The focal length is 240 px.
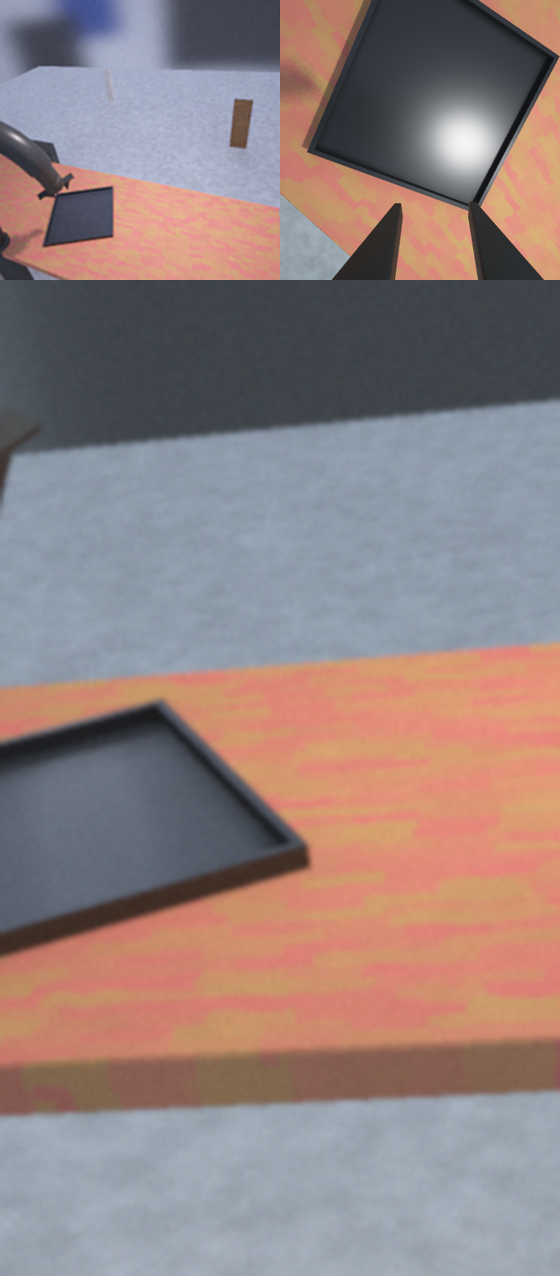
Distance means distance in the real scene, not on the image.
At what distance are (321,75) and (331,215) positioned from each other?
0.625 feet

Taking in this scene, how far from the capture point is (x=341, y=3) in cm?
29.0

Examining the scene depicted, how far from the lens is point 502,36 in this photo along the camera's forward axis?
32.5 centimetres

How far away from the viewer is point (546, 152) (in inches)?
15.04

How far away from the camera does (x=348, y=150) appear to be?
326mm

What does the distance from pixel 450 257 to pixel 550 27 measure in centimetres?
39.1

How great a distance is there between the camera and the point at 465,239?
392 mm

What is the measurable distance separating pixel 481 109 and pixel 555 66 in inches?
5.38

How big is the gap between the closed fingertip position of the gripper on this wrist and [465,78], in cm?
23.1

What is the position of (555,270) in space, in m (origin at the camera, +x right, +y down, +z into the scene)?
(0.260, 0.252, 0.443)

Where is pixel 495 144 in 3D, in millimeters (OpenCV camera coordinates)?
(116, 6, 360)

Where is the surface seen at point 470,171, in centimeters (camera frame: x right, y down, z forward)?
(7.8, 4.8, 36.3)

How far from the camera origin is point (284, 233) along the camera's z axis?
1.27m

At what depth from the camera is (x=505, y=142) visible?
1.186ft

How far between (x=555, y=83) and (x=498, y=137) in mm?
125

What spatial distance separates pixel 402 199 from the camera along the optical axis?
0.36 m

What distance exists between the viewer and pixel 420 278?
394 mm

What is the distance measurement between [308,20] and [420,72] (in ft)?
0.47

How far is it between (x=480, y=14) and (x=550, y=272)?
47.1 centimetres
